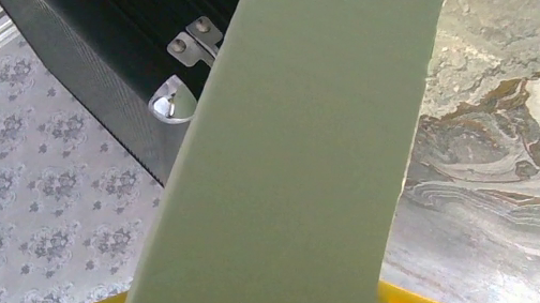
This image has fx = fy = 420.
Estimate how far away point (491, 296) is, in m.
0.222
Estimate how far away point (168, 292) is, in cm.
7.1
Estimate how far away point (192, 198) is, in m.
0.075
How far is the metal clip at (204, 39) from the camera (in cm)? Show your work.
Real size ≈ 2.1 cm
Edges: (182, 62), (217, 27)
Size in the image = √((217 - 182)² + (62 - 27)²) = 49 px
Depth = focal length × real size / size in the image = 420 × 2.1 / 49 = 18.0 cm
